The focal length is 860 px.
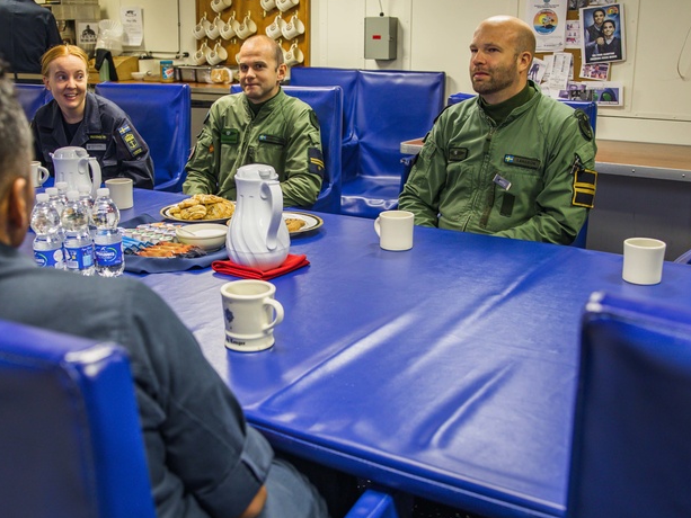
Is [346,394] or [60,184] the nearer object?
[346,394]

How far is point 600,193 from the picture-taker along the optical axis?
3846 millimetres

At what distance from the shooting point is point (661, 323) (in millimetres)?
680

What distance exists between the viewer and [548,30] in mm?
4736

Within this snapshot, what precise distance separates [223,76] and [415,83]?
185cm

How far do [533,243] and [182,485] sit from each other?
147 cm

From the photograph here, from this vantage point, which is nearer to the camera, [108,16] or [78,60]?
[78,60]

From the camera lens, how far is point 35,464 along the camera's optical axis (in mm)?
692

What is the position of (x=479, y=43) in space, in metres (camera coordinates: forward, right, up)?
(2.72, 0.42, 0.68)

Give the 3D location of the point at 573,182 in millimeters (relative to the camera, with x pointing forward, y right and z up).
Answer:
(2603, 689, 230)

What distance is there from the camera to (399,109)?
4.54 meters

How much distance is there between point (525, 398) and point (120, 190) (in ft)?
5.37

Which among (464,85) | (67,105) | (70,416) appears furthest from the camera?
(464,85)

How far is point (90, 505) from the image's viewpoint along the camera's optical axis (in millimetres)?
686

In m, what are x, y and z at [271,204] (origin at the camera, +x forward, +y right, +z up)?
(1.87, -0.16, 0.12)

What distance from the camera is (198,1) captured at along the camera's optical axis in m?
6.45

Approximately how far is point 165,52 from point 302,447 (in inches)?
236

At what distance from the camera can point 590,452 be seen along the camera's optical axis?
76 centimetres

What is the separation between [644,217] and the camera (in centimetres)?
372

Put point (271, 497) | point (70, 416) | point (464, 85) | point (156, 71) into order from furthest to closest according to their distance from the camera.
point (156, 71), point (464, 85), point (271, 497), point (70, 416)

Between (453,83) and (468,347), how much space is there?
3.85 m

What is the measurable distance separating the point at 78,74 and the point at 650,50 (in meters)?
2.86

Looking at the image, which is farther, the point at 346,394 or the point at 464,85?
the point at 464,85
